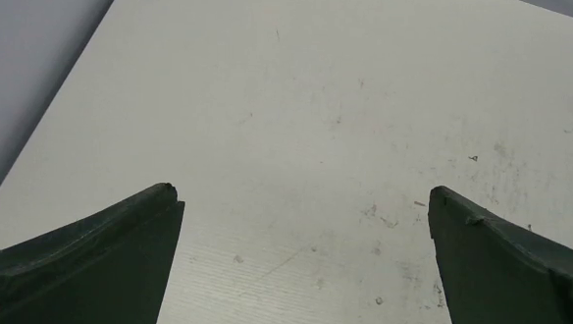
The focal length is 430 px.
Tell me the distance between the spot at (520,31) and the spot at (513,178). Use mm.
About 229 millimeters
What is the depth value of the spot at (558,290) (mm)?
About 67 millimeters
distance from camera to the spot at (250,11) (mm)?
About 519 millimeters
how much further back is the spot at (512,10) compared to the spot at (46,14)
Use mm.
About 160 millimeters
